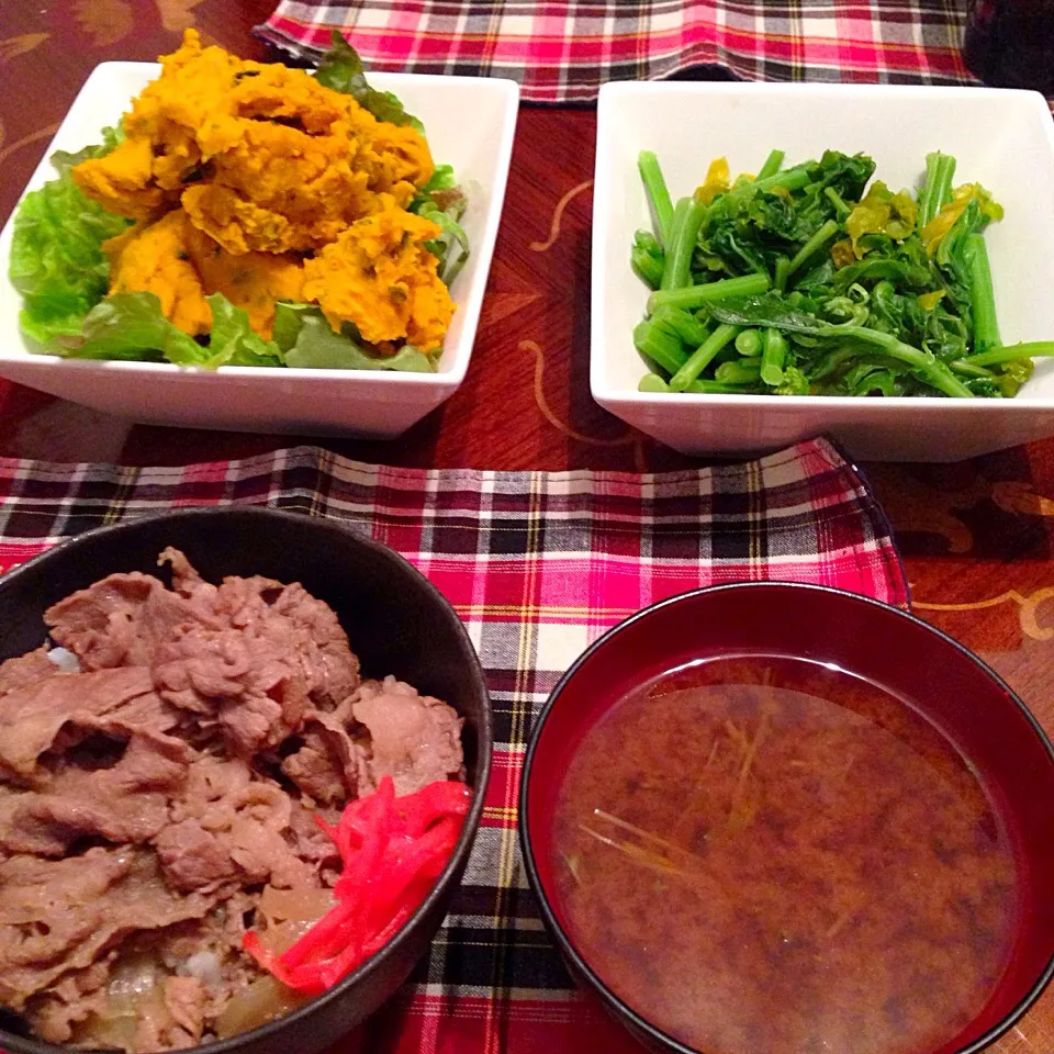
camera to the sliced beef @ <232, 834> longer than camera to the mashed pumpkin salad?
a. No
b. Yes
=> a.
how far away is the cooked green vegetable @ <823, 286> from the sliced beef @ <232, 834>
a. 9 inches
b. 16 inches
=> a.
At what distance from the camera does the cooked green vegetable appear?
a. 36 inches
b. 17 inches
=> b.
